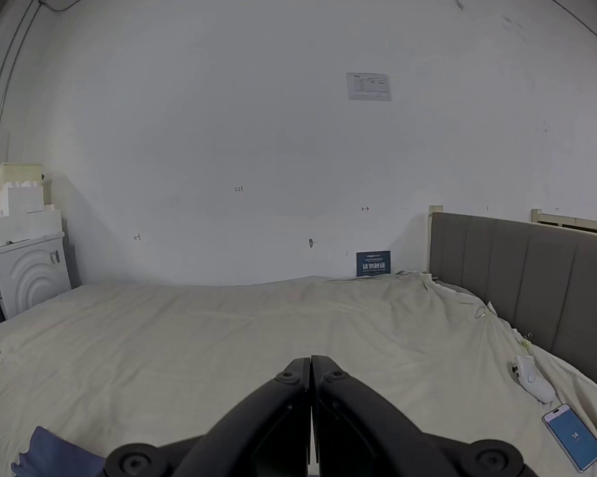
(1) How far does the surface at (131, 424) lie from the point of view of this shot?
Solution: About 316mm.
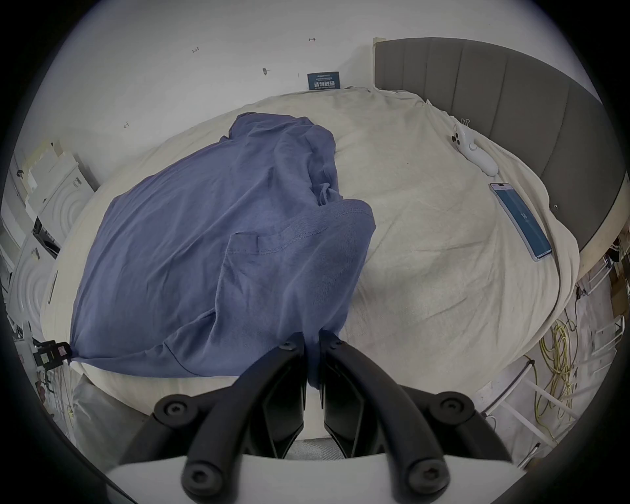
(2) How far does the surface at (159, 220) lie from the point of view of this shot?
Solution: About 238mm.
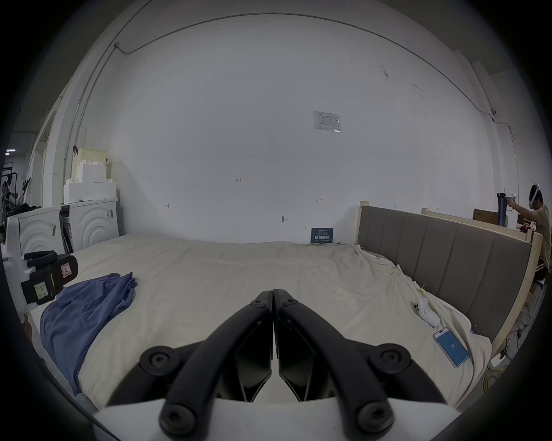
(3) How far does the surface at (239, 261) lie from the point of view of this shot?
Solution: About 811mm.
